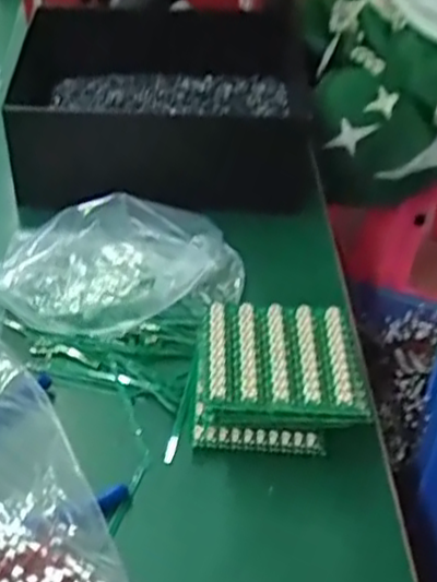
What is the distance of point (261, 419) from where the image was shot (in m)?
0.444

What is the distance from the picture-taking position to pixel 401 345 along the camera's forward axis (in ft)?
3.428

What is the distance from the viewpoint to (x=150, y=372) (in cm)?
50.4

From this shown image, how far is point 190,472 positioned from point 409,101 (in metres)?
0.802

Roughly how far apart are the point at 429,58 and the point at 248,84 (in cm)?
69.2

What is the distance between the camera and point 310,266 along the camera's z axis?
0.690 meters

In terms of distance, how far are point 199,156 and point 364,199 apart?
2.375ft

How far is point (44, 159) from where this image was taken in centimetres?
61.5

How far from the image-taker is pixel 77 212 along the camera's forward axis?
0.539 metres

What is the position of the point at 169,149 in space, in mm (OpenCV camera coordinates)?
(-38, -109, 615)

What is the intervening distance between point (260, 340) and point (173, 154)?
0.679 feet

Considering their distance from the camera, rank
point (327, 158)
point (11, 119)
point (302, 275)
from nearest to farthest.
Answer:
point (11, 119)
point (302, 275)
point (327, 158)

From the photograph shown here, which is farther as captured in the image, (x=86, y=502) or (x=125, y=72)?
(x=125, y=72)

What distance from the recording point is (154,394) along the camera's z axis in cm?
49.1

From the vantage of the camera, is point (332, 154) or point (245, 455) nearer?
point (245, 455)

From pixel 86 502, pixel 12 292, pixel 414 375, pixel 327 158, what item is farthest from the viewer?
pixel 327 158

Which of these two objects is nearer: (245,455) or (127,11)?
(245,455)

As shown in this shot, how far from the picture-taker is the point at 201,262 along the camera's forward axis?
53.4cm

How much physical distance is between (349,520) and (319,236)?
0.289 m

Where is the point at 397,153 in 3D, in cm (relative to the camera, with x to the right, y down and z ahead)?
(25.9, -19.8, 118.0)

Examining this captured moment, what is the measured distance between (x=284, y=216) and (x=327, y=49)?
0.768 meters

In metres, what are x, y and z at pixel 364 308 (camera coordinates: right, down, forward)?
(0.205, 0.027, 1.110)

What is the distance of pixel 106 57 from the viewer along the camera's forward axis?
759 mm
